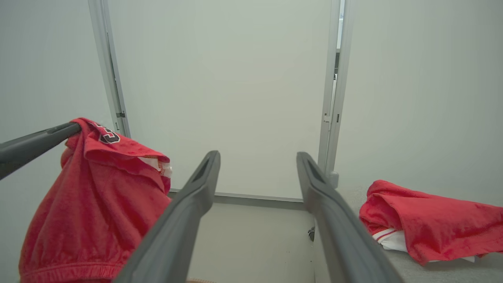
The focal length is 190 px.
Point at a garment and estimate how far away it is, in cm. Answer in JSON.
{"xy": [451, 227], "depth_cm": 27.5}
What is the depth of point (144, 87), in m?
0.921
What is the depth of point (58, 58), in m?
0.629
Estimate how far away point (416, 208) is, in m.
0.300
